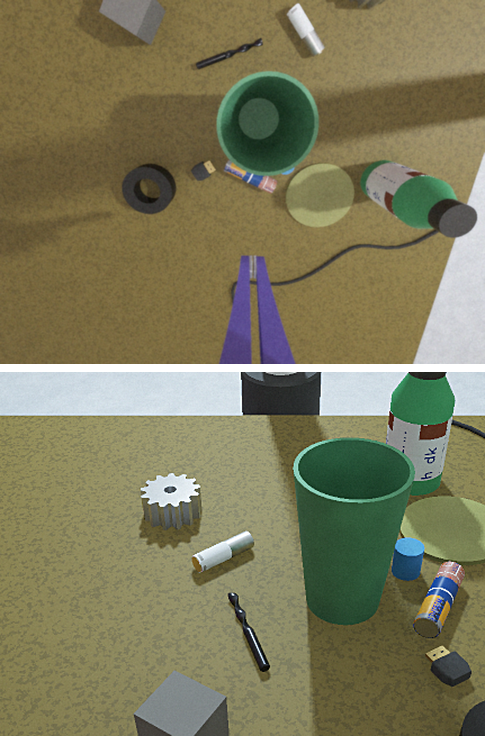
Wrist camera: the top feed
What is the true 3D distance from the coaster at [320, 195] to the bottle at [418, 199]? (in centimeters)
10.8
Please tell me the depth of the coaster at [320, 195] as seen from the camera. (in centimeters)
30.8
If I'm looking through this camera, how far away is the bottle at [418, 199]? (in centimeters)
21.6
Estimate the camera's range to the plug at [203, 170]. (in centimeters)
29.3
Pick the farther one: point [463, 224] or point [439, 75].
point [439, 75]
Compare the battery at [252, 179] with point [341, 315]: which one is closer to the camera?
battery at [252, 179]
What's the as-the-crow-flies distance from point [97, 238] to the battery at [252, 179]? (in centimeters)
23.3
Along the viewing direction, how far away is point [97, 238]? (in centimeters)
33.3
